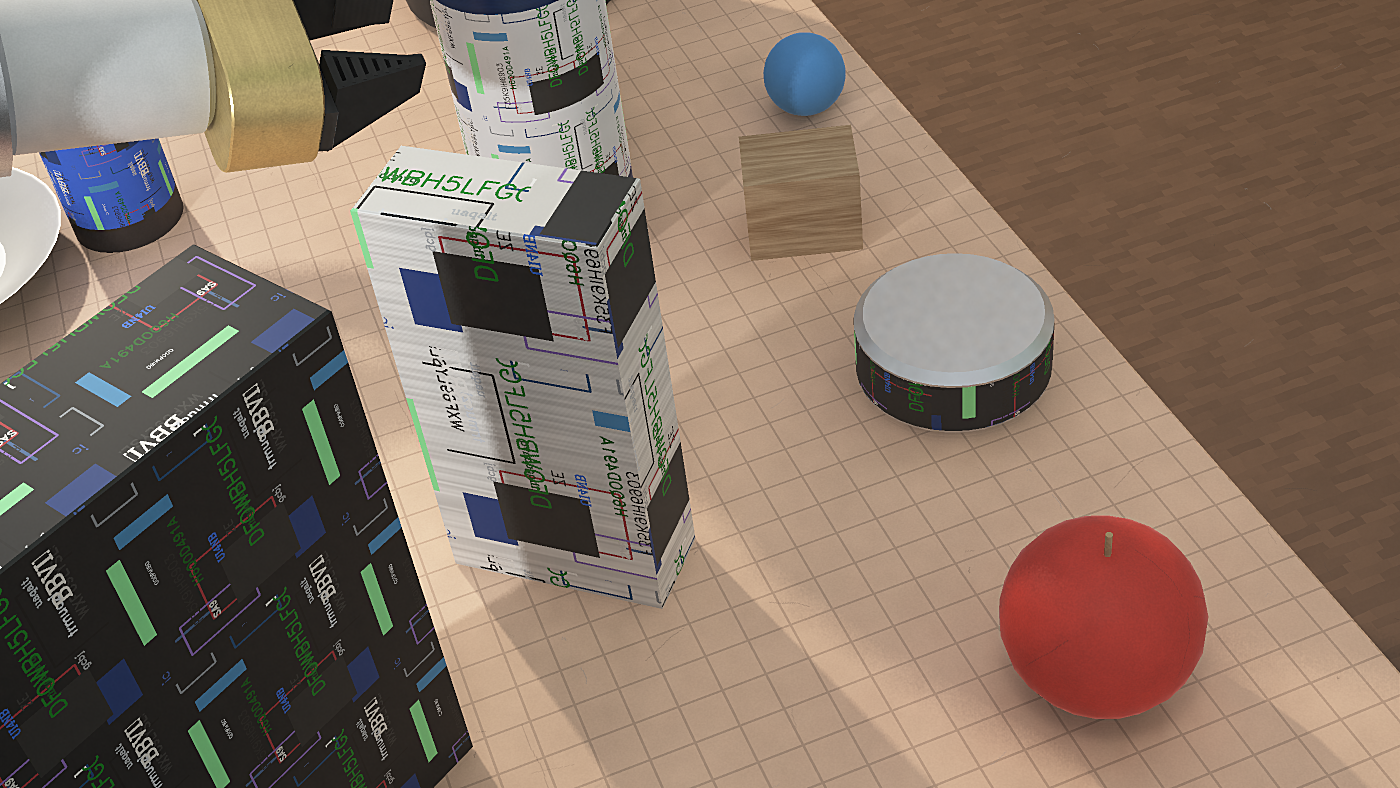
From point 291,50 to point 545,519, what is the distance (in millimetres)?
199

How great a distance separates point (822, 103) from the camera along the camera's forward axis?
0.902 m

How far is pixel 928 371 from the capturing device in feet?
2.365

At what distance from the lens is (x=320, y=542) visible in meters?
0.536

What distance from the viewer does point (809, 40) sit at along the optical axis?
0.896m

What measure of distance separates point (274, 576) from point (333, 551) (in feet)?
0.077

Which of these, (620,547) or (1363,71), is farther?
(1363,71)

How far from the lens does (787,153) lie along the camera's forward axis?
0.824 m

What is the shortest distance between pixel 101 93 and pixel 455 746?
26.8cm

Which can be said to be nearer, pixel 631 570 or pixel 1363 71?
pixel 631 570

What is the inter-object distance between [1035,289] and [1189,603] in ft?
0.637

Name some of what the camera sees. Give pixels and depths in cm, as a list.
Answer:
- block (801, 192): 81.2 cm
- box (533, 367): 61.4 cm

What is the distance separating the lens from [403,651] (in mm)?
592

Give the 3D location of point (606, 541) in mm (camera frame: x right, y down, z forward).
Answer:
(-36, 56, 670)

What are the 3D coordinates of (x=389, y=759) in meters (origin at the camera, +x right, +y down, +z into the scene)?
(-0.108, 0.127, 0.608)

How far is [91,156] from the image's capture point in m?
0.856

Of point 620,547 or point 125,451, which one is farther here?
point 620,547

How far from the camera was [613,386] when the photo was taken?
1.990ft
